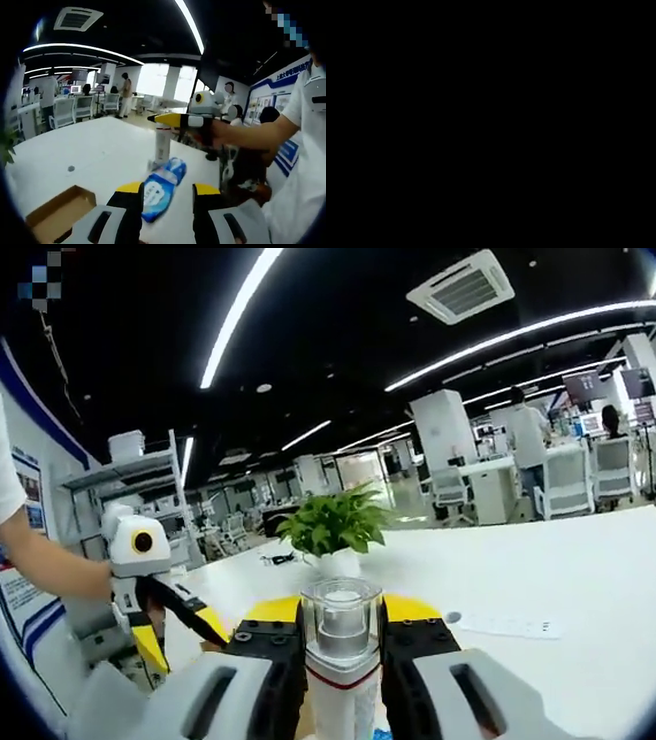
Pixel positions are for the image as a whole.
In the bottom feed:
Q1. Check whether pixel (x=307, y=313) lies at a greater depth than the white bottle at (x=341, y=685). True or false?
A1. true

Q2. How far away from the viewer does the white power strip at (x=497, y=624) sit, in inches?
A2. Estimated at 13.3 in.

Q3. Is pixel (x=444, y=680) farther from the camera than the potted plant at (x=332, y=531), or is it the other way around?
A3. The farther one is the potted plant at (x=332, y=531).

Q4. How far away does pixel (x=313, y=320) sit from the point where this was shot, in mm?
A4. Around 1953 mm.

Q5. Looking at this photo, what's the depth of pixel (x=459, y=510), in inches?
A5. I'd say 130.8 in.

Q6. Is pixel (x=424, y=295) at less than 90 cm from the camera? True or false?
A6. false

